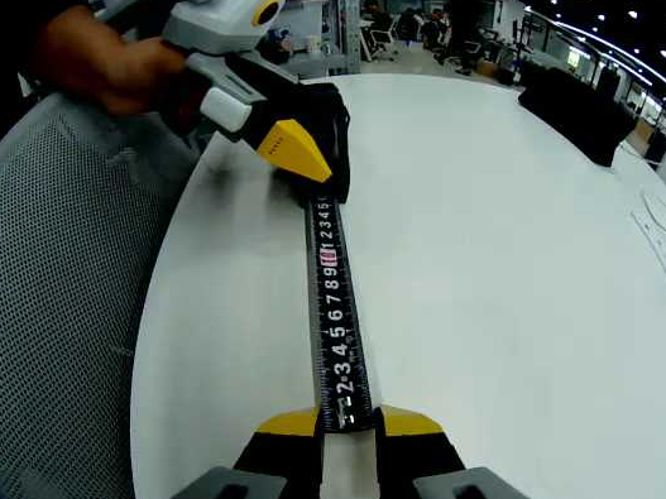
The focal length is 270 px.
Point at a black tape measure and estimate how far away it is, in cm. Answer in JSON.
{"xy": [346, 404], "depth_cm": 11.6}
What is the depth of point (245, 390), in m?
0.133
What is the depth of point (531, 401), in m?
0.117
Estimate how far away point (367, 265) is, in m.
0.172
